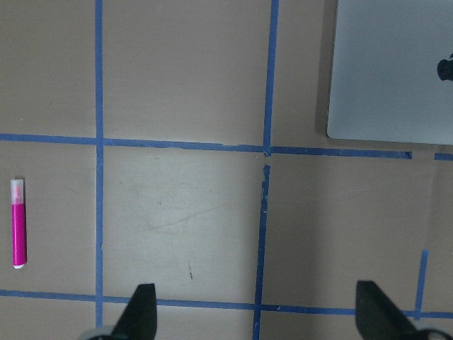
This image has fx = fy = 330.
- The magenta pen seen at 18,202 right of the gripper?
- No.
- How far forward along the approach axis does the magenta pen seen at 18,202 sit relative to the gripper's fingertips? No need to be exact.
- 31 centimeters more.
